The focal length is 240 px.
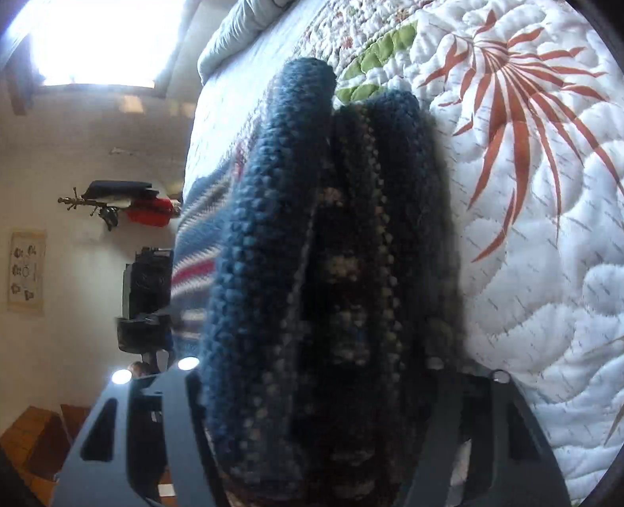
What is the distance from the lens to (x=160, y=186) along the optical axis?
2331mm

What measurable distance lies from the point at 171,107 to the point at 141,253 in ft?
4.732

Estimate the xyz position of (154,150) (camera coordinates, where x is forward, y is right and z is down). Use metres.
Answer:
(2.182, -1.789, -1.182)

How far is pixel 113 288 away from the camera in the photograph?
6.167ft

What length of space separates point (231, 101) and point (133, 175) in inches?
94.92

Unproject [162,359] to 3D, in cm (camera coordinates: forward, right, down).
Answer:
(27.6, -21.2, 14.9)

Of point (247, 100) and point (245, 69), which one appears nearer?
point (247, 100)

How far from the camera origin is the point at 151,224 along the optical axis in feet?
6.992

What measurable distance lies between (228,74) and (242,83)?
1.135 feet

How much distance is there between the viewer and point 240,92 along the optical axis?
48.8cm

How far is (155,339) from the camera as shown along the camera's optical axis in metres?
0.275

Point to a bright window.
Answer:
(97, 37)

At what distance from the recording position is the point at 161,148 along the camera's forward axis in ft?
7.260

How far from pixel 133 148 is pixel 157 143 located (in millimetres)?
321

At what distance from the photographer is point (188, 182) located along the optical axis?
0.945 meters

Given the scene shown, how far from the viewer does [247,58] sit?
503 mm
